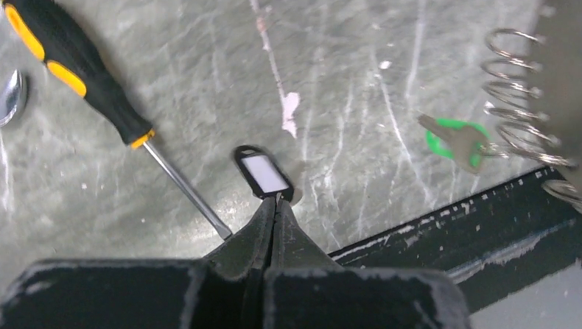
straight-line distance the surface at (x=254, y=73) to the screwdriver at (x=75, y=63)	10.7 cm.
estimated depth of the surface at (x=2, y=73)	19.1 cm.
the key at (x=263, y=173) camera range	23.5 cm.
the wrench at (x=2, y=100)/the green tag at (x=435, y=144) closer to camera	The wrench.
distance camera to the screwdriver at (x=75, y=63)	17.8 cm.
depth to the surface at (x=254, y=73)	22.5 cm.
the surface at (x=146, y=9) range from camera	20.3 cm.
